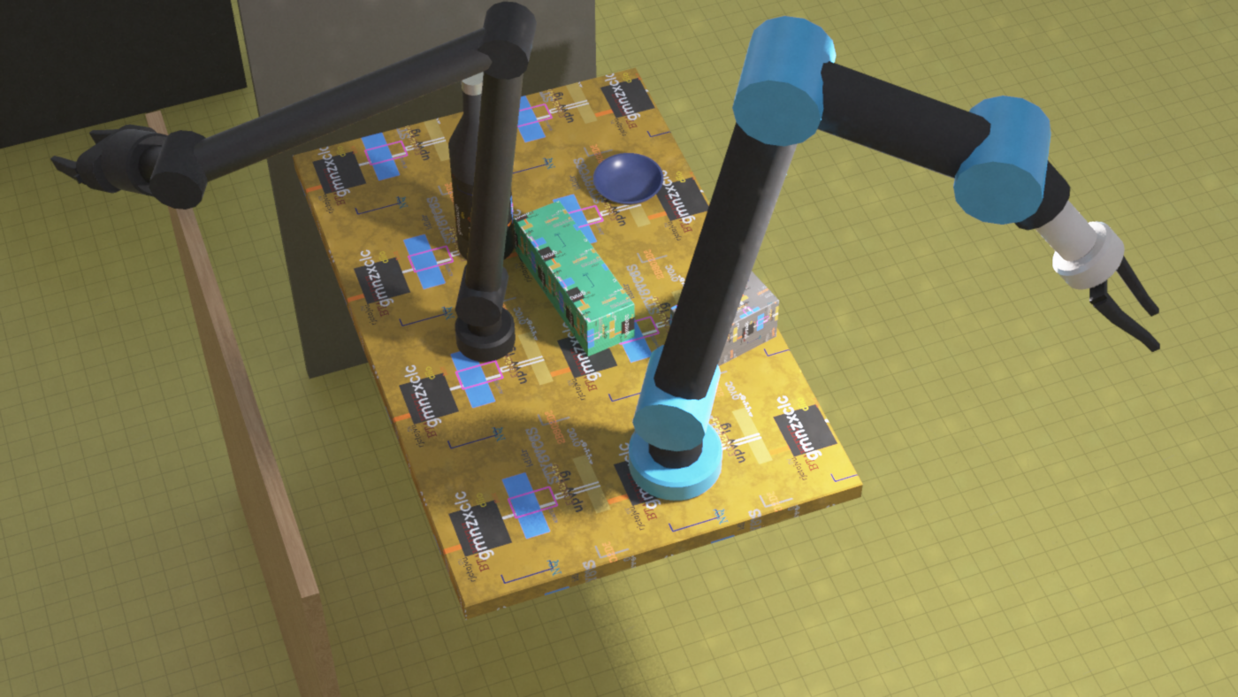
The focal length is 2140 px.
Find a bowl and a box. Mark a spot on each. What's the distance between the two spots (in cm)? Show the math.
Bowl: at (628, 179), depth ≈ 291.0 cm
Box: at (574, 278), depth ≈ 271.3 cm
Difference across the image ≈ 15.7 cm
Depth difference = 291.0 - 271.3 = 19.7 cm
Straight-line distance = √(difference across the image² + depth difference²) = √(15.7² + 19.7²) = 25.2 cm
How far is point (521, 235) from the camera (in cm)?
278.0
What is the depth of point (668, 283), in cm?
279.4
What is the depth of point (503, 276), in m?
2.66
